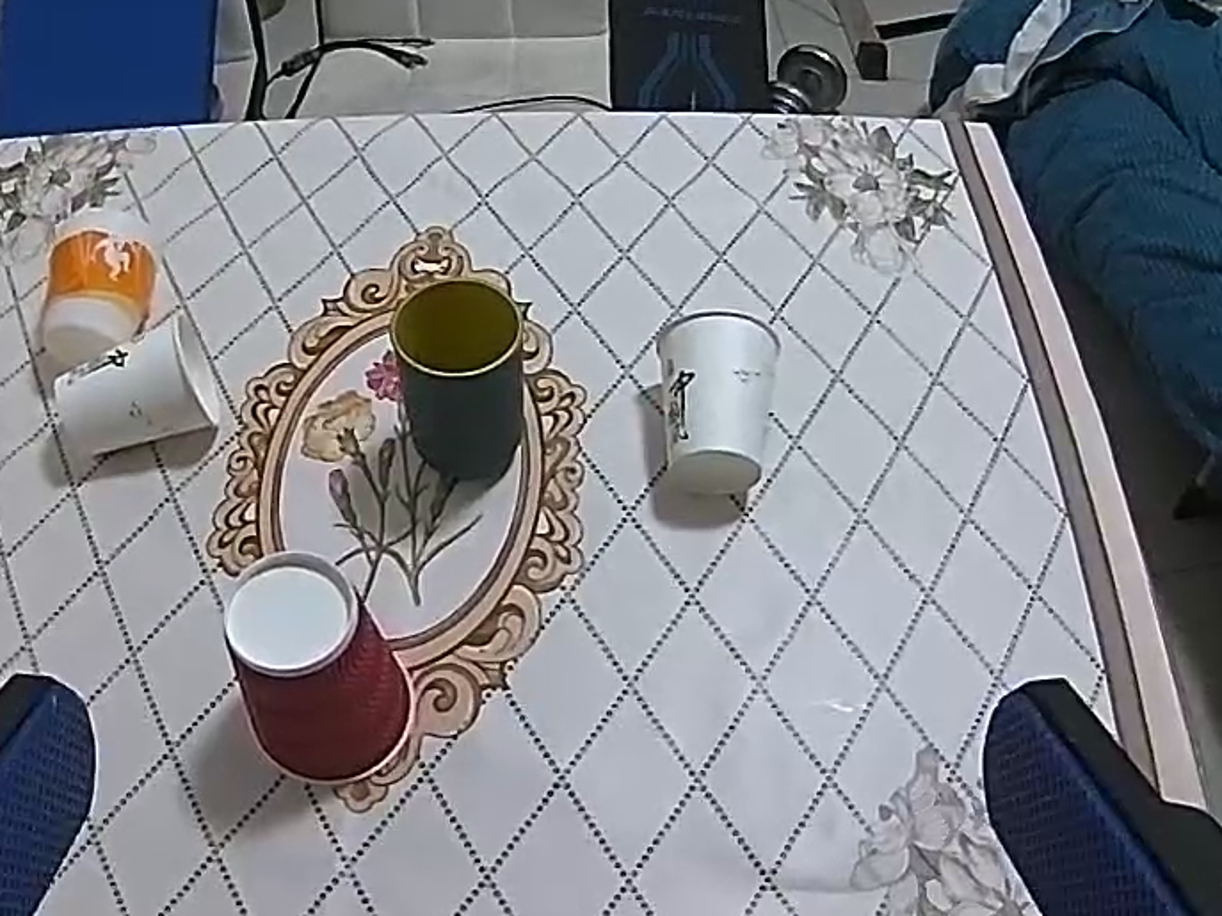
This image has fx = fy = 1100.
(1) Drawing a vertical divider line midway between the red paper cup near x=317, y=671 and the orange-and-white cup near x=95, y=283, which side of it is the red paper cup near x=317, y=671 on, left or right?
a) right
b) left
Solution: a
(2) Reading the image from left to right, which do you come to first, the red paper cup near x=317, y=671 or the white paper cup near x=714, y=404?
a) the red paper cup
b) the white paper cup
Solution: a
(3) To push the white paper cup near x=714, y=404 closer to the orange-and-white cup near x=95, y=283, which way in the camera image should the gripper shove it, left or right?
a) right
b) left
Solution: b
